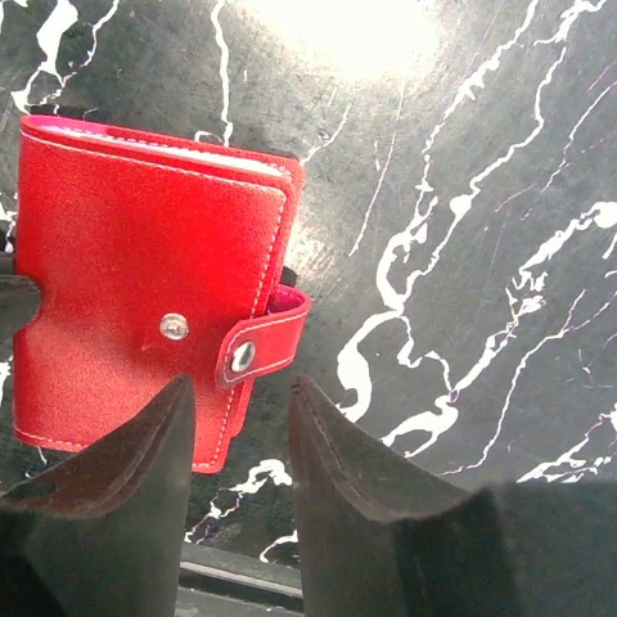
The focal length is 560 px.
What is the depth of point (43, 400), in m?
0.180
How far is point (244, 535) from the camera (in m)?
0.248
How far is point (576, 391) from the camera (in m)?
0.233
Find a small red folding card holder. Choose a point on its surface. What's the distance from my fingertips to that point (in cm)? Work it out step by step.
Where the fingertips would meet: pixel (239, 385), depth ≈ 14.9 cm
Small red folding card holder: pixel (156, 215), depth ≈ 15.2 cm
Ahead = object depth - fingertip depth = 15.2 - 14.9 = 0.3 cm
Right of the fingertips ≈ -2.3 cm
Down from the fingertips ≈ -4.6 cm
Straight-line distance = sqrt(ahead^2 + right^2 + down^2) = sqrt(0.3^2 + (-2.3)^2 + (-4.6)^2) = 5.2 cm
